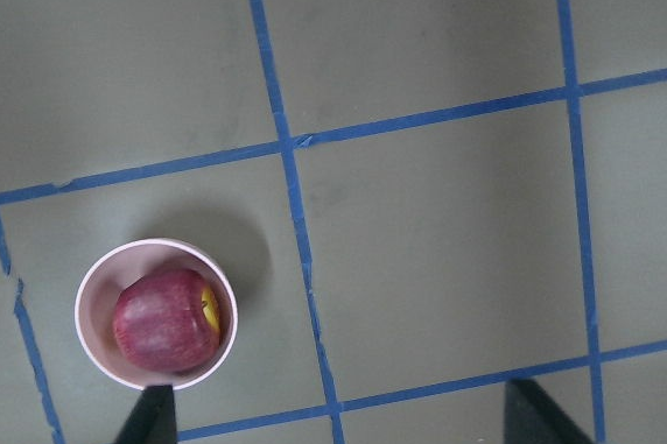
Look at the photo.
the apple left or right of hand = left
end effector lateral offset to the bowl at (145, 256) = 13.6cm to the left
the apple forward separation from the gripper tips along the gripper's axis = 22.0cm
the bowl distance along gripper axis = 27.4cm
